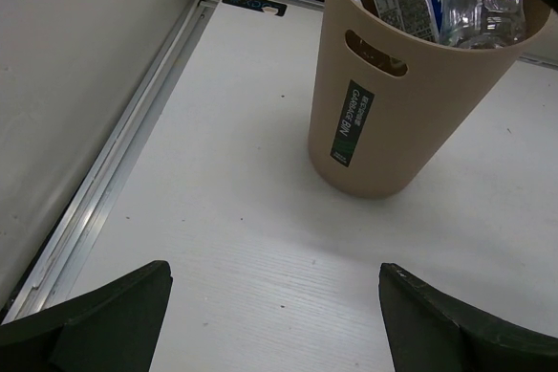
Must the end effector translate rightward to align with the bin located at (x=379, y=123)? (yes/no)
yes
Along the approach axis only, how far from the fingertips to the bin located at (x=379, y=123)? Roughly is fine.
Counting only the direction the gripper points, the bin located at (x=379, y=123) is ahead of the jaw tips by 22 centimetres.
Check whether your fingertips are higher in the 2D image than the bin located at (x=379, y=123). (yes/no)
No.
